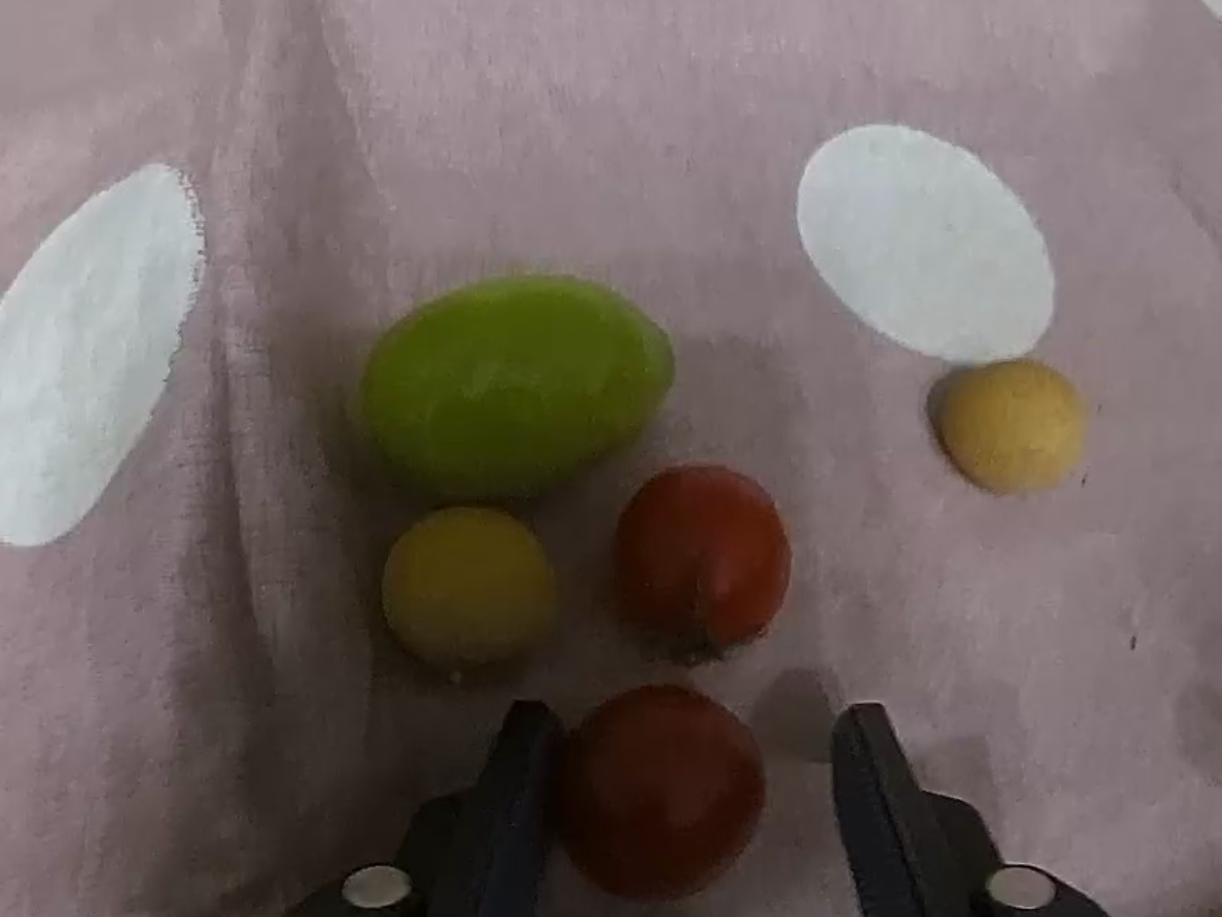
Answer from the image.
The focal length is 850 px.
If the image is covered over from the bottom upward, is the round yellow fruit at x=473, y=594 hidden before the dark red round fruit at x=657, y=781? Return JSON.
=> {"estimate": "no"}
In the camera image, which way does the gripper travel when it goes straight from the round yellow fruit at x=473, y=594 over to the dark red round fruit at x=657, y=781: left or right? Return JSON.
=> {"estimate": "right"}
